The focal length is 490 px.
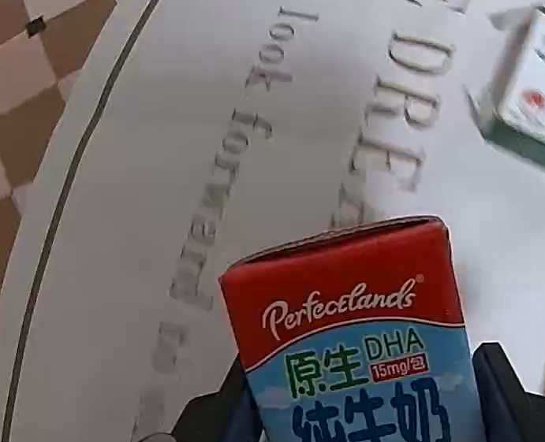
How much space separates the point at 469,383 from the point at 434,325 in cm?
1.5

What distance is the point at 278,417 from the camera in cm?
9.5

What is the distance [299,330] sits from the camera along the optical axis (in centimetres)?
9.4

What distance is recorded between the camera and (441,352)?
8.9cm

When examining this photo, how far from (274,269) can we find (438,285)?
3.2cm

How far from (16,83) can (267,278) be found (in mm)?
212

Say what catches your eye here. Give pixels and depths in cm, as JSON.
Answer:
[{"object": "small milk carton", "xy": [367, 401], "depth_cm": 9.1}]

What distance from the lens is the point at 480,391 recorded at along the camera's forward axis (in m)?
0.092

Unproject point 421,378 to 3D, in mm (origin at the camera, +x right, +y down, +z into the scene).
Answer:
(29, 32, 89)

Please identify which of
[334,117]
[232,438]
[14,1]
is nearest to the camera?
[232,438]

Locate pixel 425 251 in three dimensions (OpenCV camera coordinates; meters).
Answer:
(0.029, 0.006, 0.089)

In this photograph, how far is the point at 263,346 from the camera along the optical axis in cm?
9.5

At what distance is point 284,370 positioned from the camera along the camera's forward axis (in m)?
0.094

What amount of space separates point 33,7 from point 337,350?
267mm

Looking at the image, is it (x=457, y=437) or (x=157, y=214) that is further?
(x=157, y=214)

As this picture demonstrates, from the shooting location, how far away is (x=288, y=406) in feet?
0.309

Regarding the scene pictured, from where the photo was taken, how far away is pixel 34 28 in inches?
9.38
